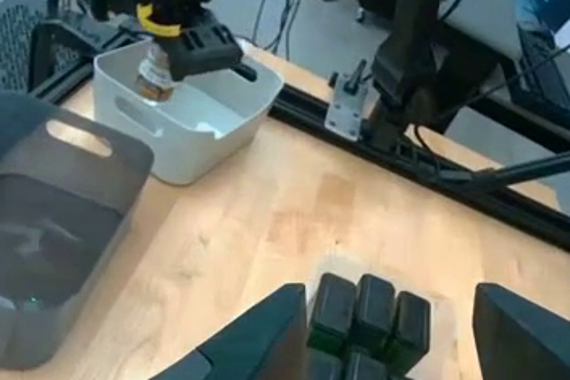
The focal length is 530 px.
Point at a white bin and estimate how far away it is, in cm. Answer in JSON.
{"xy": [176, 128], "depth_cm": 49.6}
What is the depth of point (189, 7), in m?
0.45
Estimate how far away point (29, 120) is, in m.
0.44
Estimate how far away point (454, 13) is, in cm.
96.3
